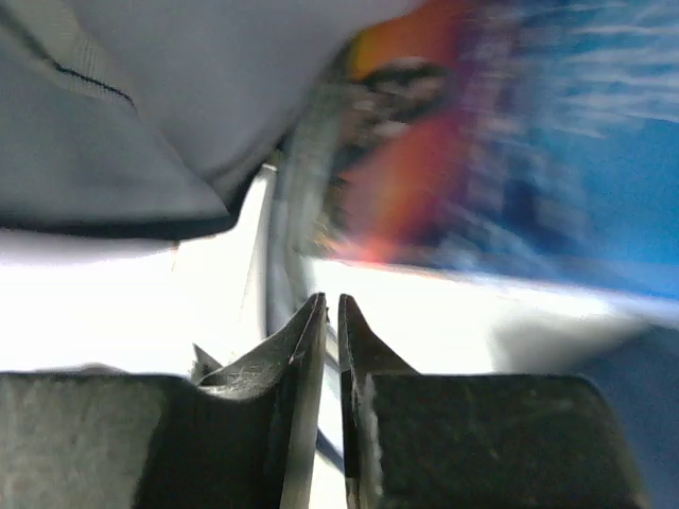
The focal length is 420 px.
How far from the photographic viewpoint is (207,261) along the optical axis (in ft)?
1.182

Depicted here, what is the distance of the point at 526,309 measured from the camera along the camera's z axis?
0.583ft

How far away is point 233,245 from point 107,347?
1.250 feet

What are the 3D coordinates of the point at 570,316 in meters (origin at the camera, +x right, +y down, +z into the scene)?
(0.087, 0.025, 0.163)

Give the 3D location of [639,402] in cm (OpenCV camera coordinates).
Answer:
(9.9, 5.1, 14.0)

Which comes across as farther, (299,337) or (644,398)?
(644,398)

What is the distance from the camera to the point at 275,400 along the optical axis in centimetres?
6.2

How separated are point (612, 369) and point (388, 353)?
10.5 centimetres

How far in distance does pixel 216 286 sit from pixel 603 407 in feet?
1.073

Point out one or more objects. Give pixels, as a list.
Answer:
- blurred orange-and-blue cover (499, 127)

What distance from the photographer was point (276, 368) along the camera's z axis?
82 mm

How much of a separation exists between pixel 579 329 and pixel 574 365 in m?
0.014

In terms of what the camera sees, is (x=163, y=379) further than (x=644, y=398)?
No

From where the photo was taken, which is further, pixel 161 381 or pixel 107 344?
pixel 107 344

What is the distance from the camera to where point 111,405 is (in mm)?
32

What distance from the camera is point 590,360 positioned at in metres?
0.155

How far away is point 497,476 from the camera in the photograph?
0.095ft

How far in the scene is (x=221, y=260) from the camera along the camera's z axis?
33.8 cm
